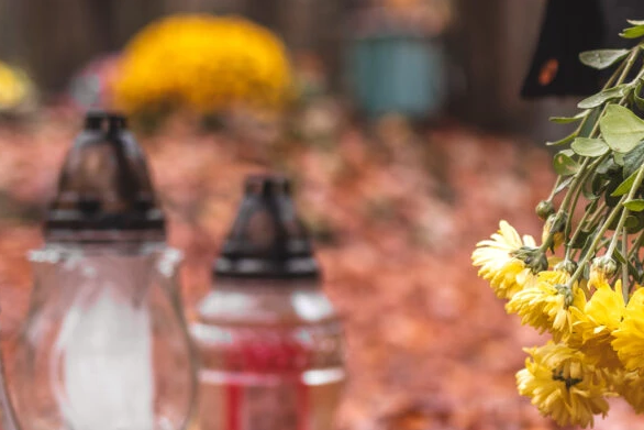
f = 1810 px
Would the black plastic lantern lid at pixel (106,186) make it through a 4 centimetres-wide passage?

no

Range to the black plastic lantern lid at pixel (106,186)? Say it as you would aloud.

one hundred twenty-one centimetres

